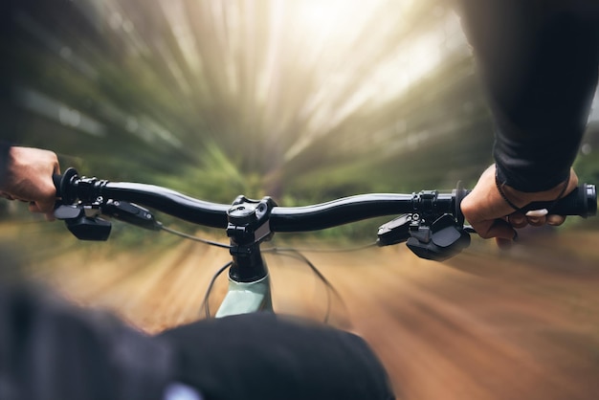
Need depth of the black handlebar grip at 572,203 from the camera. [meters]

Somewhere near 0.829 meters.

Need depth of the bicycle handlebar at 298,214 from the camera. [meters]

Somewhere near 0.962 meters.

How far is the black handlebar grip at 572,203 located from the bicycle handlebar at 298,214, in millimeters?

Roughly 311 millimeters.

